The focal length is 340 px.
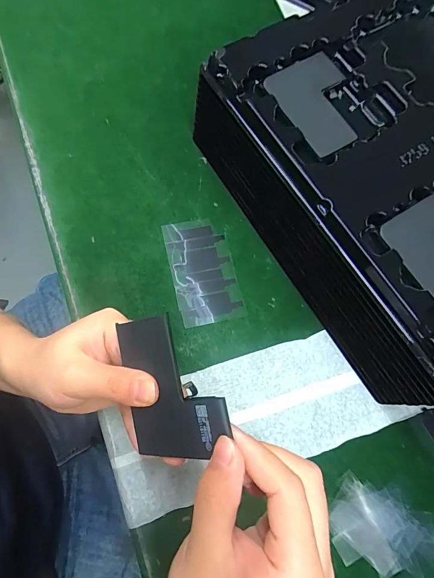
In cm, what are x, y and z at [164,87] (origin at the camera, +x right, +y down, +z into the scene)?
(-5.6, -20.2, 35.8)

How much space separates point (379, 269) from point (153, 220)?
187 millimetres

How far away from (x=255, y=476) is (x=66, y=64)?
407 mm

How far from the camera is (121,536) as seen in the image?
410 mm

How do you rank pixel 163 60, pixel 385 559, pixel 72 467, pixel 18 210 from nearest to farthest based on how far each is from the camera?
pixel 385 559
pixel 163 60
pixel 72 467
pixel 18 210

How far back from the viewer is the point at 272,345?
291 millimetres

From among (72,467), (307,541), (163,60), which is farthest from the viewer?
(72,467)

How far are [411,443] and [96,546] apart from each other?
1.268 ft

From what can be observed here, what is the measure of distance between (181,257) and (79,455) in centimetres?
32.9

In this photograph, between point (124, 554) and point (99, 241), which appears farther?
point (124, 554)

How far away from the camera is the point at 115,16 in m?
0.369

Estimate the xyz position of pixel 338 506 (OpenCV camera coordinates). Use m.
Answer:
(0.092, 0.168, 0.259)

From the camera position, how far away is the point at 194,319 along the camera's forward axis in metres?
0.286

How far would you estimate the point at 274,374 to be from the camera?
0.932 ft

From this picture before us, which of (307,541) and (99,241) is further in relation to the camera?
(99,241)

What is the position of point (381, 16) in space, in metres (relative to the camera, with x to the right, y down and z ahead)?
(0.127, -0.214, 0.302)

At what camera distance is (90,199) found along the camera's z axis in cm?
30.8

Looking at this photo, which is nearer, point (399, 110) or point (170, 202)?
point (399, 110)

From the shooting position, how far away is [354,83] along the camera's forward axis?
0.903 feet

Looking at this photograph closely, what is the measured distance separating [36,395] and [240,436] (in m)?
0.126

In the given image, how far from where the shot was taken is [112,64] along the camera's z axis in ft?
1.157

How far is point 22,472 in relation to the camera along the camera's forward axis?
30.0cm

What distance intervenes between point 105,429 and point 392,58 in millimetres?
357
